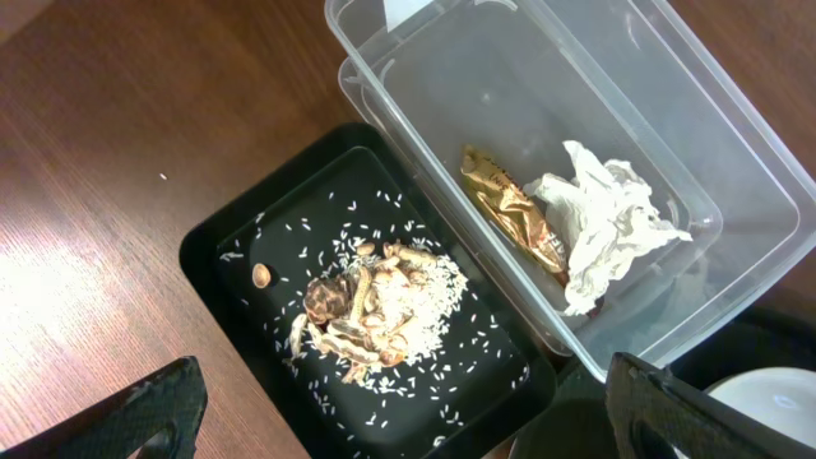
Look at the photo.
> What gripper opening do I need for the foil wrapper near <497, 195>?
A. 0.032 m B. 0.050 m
A
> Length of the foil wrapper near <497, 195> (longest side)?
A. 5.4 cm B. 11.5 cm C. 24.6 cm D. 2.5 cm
B
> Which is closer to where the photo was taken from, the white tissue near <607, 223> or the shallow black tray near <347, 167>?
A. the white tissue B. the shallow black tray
A
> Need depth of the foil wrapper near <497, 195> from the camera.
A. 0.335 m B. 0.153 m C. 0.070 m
A
